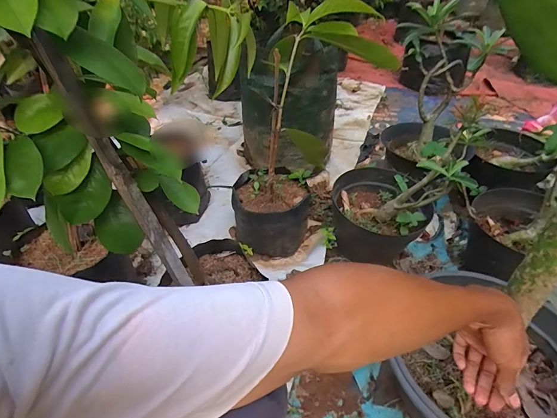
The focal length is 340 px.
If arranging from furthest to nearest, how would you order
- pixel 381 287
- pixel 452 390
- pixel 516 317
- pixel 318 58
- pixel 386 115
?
1. pixel 386 115
2. pixel 318 58
3. pixel 452 390
4. pixel 516 317
5. pixel 381 287

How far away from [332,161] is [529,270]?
81.4cm

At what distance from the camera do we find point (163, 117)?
136.9 centimetres

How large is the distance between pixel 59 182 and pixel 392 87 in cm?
158.9

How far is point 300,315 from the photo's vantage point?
22.7 cm

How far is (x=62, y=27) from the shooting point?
0.733ft

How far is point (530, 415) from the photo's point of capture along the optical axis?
486 millimetres

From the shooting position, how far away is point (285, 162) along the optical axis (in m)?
1.046

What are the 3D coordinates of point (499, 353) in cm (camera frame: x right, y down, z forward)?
(25.4, 16.5, 40.2)

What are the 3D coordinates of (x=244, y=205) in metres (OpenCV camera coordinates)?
(-0.080, -0.010, 0.809)

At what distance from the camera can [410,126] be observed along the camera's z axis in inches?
37.04

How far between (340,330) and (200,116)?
128.6 cm

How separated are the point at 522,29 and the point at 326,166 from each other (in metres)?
0.877

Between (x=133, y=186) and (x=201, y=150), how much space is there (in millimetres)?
879

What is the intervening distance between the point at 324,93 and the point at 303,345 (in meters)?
0.841

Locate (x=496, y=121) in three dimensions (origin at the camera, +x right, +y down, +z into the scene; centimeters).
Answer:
(83.7, -33.8, 134.4)

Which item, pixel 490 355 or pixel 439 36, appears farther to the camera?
pixel 439 36

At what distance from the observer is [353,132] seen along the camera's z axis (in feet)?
4.340

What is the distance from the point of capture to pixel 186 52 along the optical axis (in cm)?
41.6

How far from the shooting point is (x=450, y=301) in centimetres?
31.3

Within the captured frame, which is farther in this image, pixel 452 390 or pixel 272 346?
pixel 452 390

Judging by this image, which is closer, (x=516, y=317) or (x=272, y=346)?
(x=272, y=346)

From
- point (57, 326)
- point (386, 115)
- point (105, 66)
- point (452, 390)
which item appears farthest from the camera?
point (386, 115)
